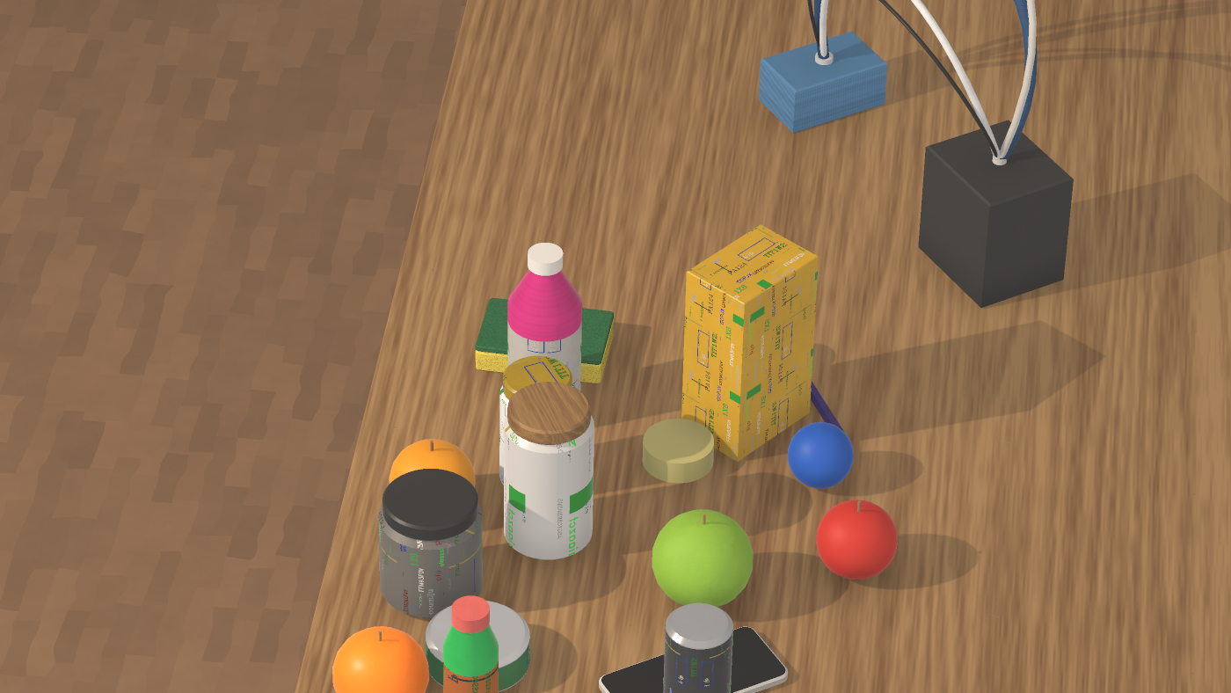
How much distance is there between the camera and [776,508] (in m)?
3.730

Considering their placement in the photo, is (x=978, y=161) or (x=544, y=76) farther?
(x=544, y=76)

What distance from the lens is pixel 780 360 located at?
147.87 inches

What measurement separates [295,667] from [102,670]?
0.683 feet

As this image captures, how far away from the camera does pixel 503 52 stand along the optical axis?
4270 millimetres

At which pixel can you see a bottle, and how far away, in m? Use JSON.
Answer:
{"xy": [470, 649], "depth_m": 3.429}

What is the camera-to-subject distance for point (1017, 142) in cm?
396.1

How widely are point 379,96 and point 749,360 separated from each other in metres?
1.943

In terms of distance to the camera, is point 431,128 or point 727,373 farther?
point 431,128

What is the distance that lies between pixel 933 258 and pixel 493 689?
0.754m

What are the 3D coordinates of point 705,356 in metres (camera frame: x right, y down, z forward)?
(0.077, 0.009, 3.742)

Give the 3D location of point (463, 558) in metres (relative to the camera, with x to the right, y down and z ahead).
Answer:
(-0.124, 0.173, 3.576)

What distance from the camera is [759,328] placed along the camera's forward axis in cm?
370.7

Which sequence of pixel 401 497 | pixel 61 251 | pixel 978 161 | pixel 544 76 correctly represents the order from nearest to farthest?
pixel 401 497 < pixel 978 161 < pixel 544 76 < pixel 61 251

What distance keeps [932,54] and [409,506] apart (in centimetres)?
66.7

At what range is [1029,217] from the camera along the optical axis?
391.9 centimetres

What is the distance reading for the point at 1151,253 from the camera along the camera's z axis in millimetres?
4027

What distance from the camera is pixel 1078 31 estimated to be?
4.316 m
